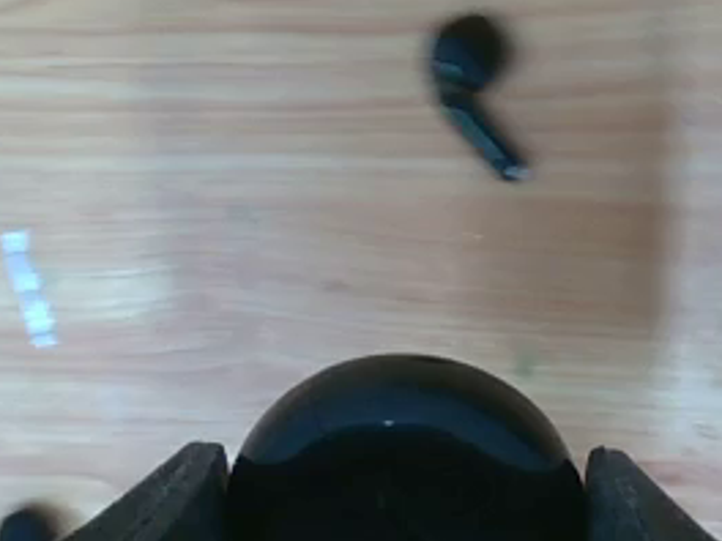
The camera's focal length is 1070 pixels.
### Checking: how far is the spot at [56, 34] from my camera right now? Tell me briefly.
Maybe 0.225 m.

### What's the range from the camera to the spot at [143, 337]? Tell me briefly.
Close to 0.233 m.

### distance from camera to the spot at [460, 288]? Tell me briefly.
Approximately 0.218 m.

### Guess how far the spot at [698, 6] is from the lens. Tell me briefly.
It's 0.200 m away.

### Tell me how far into the scene the spot at [99, 129] sits, measured from the camera. Tell me briefly.
The depth is 0.227 m.

### Compute the depth of the spot at [463, 121] in camera coordinates. Tell me briefly.
0.209 m or so.

